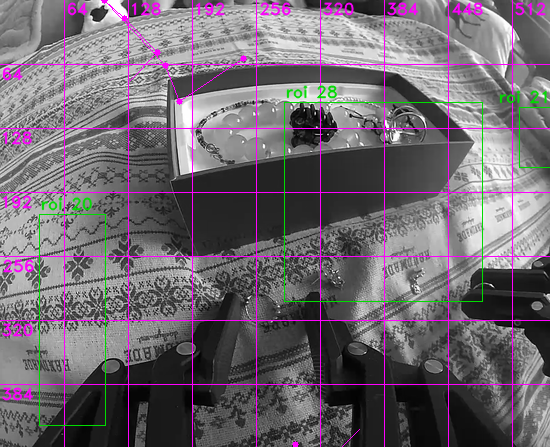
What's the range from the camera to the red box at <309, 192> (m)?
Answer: Close to 0.112 m.
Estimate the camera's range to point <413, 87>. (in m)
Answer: 0.155 m or so.
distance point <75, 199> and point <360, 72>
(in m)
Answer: About 0.216 m, straight-line.
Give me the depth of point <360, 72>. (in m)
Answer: I'd estimate 0.158 m.
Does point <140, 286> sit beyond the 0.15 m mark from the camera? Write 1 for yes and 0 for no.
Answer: 0
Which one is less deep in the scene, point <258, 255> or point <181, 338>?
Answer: Point <181, 338> is closer to the camera.
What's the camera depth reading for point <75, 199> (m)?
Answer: It's roughly 0.116 m from the lens.
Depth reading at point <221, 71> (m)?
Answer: About 0.133 m from the camera.
